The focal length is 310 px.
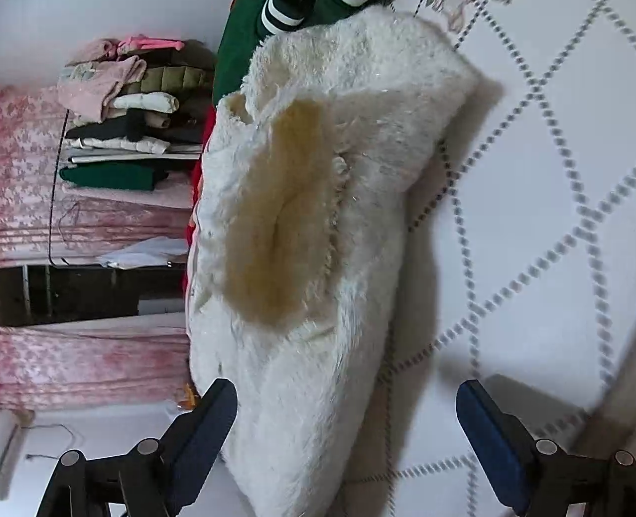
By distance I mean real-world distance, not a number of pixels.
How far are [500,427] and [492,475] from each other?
16 millimetres

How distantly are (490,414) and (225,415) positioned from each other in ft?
0.29

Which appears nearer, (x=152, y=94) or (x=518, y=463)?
(x=518, y=463)

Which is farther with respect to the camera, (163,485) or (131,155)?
(131,155)

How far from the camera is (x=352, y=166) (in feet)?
0.43

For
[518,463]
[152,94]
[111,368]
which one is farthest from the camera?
[111,368]

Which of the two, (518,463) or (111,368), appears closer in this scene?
(518,463)

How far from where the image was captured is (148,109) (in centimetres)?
124.6

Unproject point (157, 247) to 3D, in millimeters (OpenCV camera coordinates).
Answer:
(-984, -92, 1701)

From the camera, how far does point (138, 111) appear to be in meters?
1.23

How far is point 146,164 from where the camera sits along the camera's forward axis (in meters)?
1.42

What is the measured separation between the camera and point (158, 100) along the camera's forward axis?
120.9 centimetres

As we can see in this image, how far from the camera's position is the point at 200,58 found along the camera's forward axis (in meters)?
1.50

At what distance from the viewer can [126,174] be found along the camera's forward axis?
53.99 inches

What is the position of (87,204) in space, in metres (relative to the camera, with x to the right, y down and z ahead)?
(-1.445, -0.390, 1.512)

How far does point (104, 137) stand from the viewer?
1.24m

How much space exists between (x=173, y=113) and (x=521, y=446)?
1.79 m

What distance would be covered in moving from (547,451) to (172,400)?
8.359 ft

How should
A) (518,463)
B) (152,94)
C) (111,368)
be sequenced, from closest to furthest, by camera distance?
(518,463), (152,94), (111,368)

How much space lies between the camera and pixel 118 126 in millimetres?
1245

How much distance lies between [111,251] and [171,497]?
6.722 ft

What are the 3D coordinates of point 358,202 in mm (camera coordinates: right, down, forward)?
(17, -24, 130)
